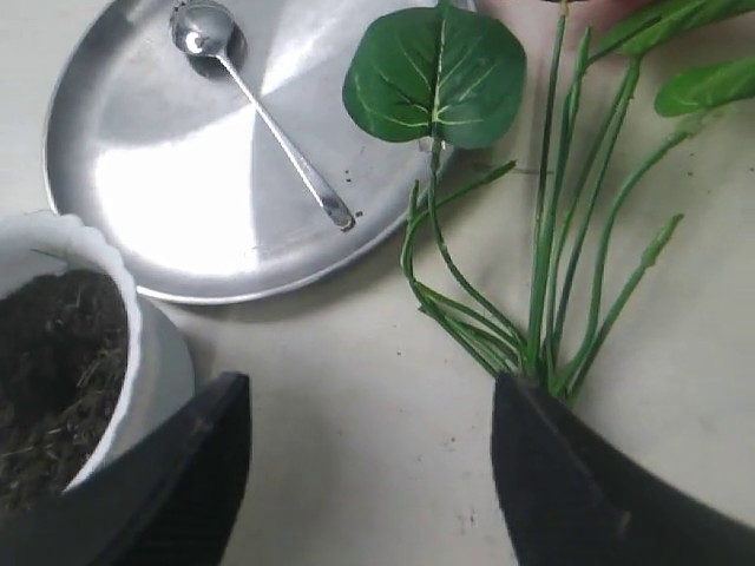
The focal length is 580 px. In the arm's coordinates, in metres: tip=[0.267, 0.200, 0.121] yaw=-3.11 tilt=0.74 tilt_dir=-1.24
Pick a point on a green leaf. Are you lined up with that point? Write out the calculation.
Green leaf: pixel (437, 77)
Going straight down, the gripper lands at: (451, 442)
Gap right in the picture ≈ 0.005 m, after correcting for the viewing angle (in raw pixels, the point is left of the landing spot)
Gap up in the picture ≈ 0.146 m
Picture right, in the arm's axes = (cos(yaw), sin(yaw)) = (cos(-3.11), sin(-3.11)) = (-1.000, -0.032)
Picture up, in the arm's axes = (-sin(yaw), cos(yaw)) = (0.032, -1.000)
Move = gap right × picture right + gap up × picture up = 0.005 × (-1.000, -0.032) + 0.146 × (0.032, -1.000) = (0.000, -0.146) m
New position = tip + move = (0.267, 0.200) + (0.000, -0.146) = (0.267, 0.054) m
Length of the move = √(0.000² + (-0.146)²) = 0.146 m
Lined up (within 0.02 m)? 0.146 ≥ 0.02, so no
